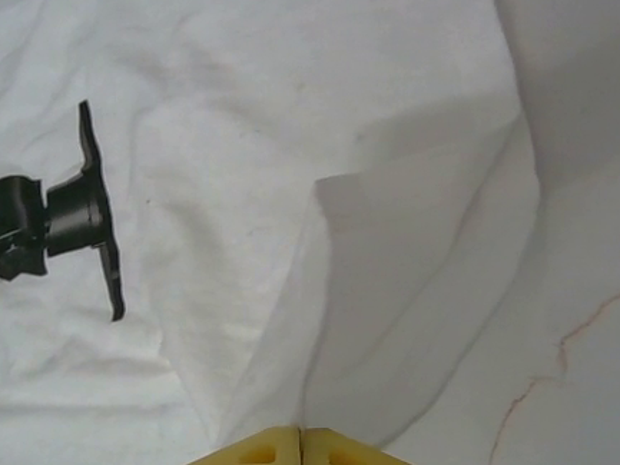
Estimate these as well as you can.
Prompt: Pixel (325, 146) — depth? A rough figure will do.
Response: 23 centimetres

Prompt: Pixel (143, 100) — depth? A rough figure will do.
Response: 28 centimetres

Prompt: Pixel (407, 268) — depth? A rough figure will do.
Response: 19 centimetres

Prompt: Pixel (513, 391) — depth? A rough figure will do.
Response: 19 centimetres

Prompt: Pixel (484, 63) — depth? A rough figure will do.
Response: 21 centimetres

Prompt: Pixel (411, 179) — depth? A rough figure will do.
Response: 19 centimetres

